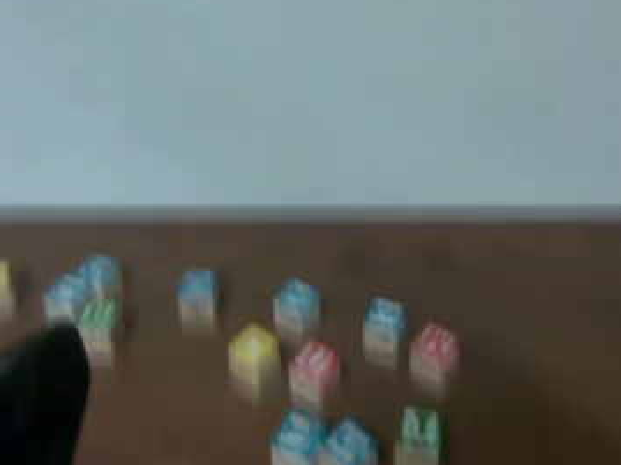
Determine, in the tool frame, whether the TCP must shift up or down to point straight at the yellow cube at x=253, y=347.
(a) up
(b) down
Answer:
b
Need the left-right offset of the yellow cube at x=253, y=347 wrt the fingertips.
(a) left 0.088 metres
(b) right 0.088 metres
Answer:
a
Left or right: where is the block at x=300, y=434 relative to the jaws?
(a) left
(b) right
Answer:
a
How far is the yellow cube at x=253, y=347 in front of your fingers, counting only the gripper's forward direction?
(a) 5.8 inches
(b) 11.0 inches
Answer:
b
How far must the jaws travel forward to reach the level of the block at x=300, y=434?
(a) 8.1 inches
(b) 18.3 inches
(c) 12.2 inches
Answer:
a
